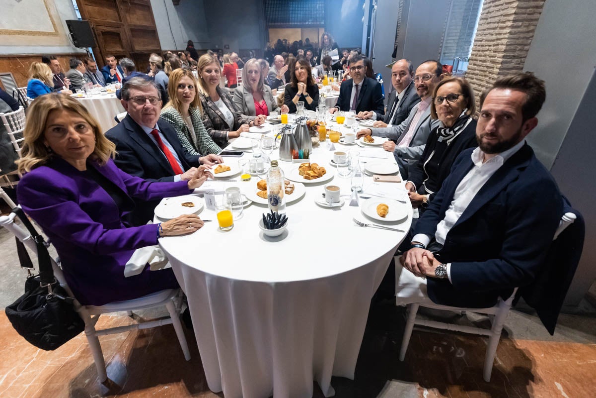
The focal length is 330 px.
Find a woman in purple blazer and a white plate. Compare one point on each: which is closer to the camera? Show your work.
Woman in purple blazer: at (92, 203), depth ~ 124.0 cm
White plate: at (288, 198), depth ~ 141.5 cm
Comparison: 124.0 < 141.5
Closer to the camera: woman in purple blazer
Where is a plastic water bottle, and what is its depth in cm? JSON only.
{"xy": [276, 188], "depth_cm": 127.5}
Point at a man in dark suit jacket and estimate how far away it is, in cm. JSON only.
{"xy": [488, 210], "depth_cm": 117.4}
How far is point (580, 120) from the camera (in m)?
1.491
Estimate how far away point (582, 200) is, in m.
1.599
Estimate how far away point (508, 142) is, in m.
1.187
